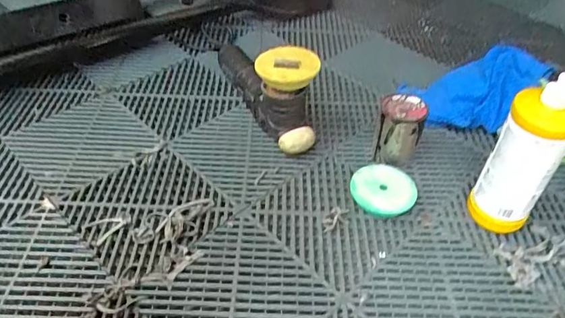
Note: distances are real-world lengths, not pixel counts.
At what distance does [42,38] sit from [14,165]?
456mm

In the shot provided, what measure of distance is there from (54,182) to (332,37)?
0.649 metres

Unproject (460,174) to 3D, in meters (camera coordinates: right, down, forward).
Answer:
(0.296, 0.025, 0.768)

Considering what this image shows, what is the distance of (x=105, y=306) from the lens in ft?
1.870

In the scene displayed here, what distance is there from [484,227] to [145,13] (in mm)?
957

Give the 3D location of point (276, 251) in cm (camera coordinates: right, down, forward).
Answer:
(-0.8, 12.7, 63.6)

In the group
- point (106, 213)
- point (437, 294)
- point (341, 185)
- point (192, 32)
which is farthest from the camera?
point (192, 32)

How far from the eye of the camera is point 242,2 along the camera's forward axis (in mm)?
1310

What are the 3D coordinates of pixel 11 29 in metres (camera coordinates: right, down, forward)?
(-0.628, -0.301, 1.074)

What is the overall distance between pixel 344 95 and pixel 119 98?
1.448 feet

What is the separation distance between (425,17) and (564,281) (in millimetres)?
739

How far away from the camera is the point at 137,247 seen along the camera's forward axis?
63.7 centimetres

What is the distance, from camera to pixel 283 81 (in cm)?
70.0

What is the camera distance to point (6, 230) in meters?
0.641

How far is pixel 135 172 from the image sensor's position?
73.7cm

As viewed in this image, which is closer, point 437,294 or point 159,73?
point 437,294

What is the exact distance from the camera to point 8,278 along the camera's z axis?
1.944ft

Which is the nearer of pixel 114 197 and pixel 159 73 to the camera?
pixel 114 197

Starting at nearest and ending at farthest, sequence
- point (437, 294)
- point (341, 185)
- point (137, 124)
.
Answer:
point (437, 294) < point (341, 185) < point (137, 124)

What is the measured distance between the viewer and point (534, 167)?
59.1 centimetres

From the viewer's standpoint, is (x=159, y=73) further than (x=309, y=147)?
Yes

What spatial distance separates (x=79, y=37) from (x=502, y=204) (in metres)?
0.915

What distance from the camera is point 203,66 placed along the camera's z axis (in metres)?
1.003
